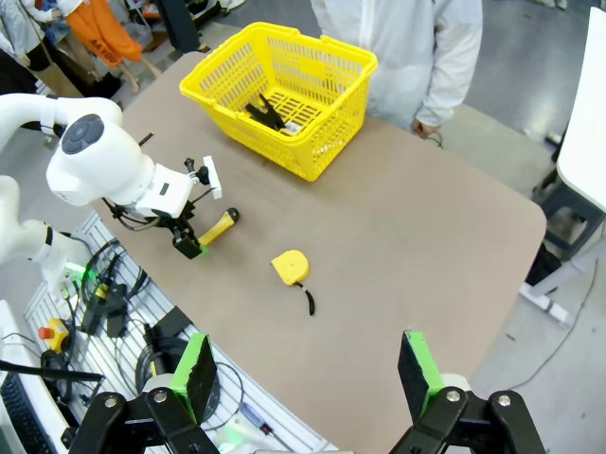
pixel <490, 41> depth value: 2.074 metres
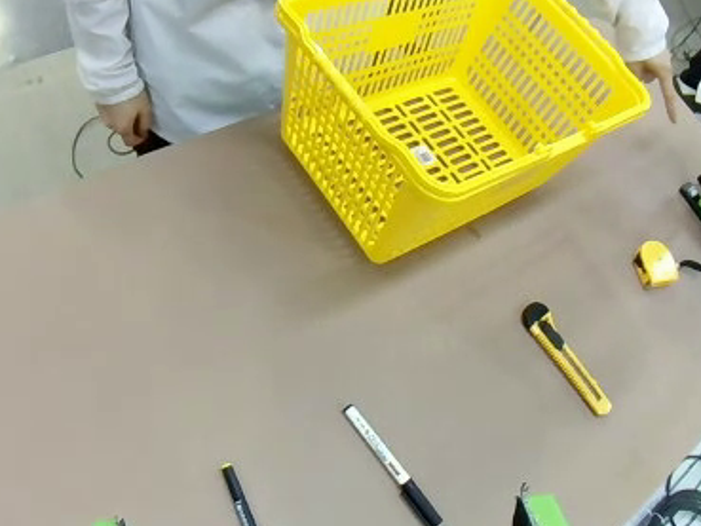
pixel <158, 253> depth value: 0.646 metres
